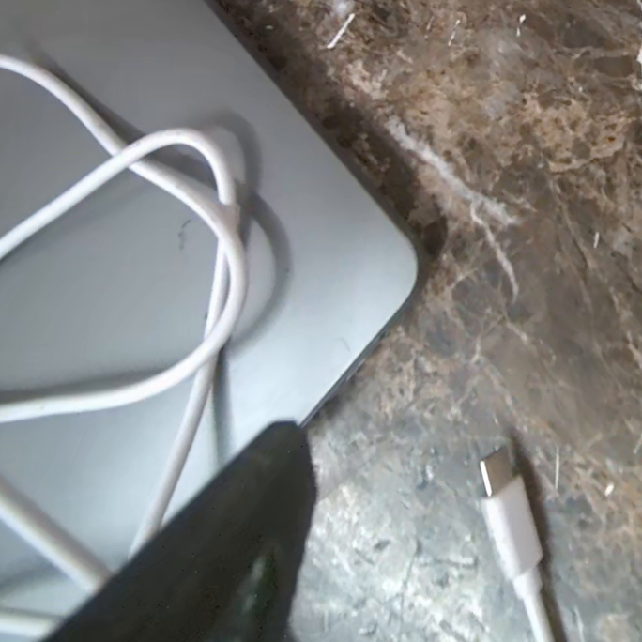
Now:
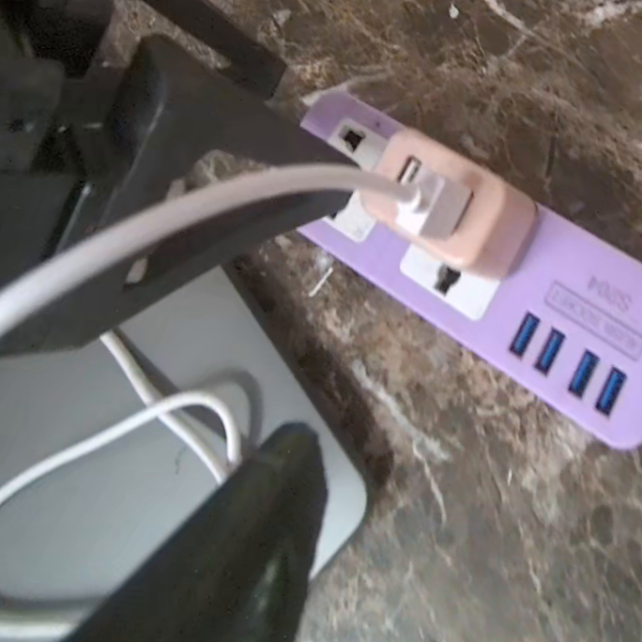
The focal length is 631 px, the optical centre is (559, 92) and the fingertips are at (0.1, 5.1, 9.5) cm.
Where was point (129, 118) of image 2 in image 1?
out of view
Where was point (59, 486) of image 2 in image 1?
[35, 265]
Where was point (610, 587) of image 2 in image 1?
out of view
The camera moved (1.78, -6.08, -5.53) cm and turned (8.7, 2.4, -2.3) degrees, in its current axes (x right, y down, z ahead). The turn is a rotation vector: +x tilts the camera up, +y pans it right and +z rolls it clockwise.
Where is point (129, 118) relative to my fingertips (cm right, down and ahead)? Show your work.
Match in image 1: out of view, so can't triangulate
Depth by eye ≈ 12.9 cm
Right of the camera = (x − centre x) × depth / focal length = (129 − 559) × 12.9 / 631 = -8.8 cm
Down from the camera = (y − centre y) × depth / focal length = (118 − 92) × 12.9 / 631 = 0.5 cm
From the fingertips = (right, down, depth) − fingertips = (-8.8, 0.5, 12.9) − (0.1, 5.1, 9.5) = (-8.9, -4.6, 3.4) cm
Between the fingers? no
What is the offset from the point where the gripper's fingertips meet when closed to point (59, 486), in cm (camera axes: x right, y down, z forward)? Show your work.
Match in image 1: (35, 265)
Lens distortion: small, but non-square pixels can throw off triangulation
Depth by eye ≈ 22.0 cm
Right of the camera ≈ -17.5 cm
Down from the camera ≈ 12.9 cm
From the fingertips = (right, down, depth) − fingertips = (-17.5, 12.9, 22.0) − (0.1, 5.1, 9.5) = (-17.6, 7.8, 12.5) cm
Between the fingers? no
